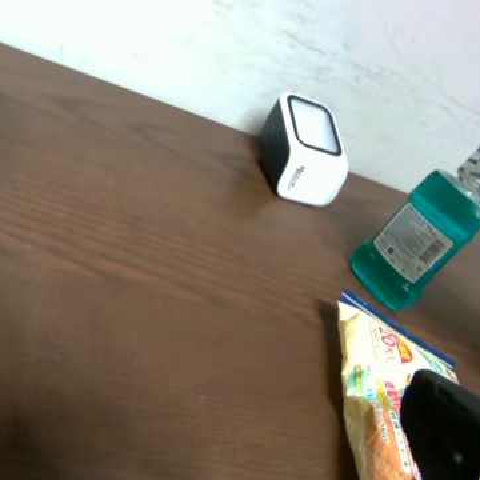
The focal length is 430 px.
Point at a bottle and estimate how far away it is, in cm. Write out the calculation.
Pixel: (444, 214)
Opposite edges: (410, 193), (465, 244)
Size in pixels = √((465 - 410)² + (244 - 193)²) = 75 px
Physical size ≈ 6.5 cm
Depth = focal length × physical size / size in pixels = 430 × 6.5 / 75 = 37.3 cm
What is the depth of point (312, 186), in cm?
52.1
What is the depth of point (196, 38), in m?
0.545
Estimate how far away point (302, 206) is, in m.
0.536
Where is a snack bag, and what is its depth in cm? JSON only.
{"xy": [384, 354], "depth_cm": 32.1}
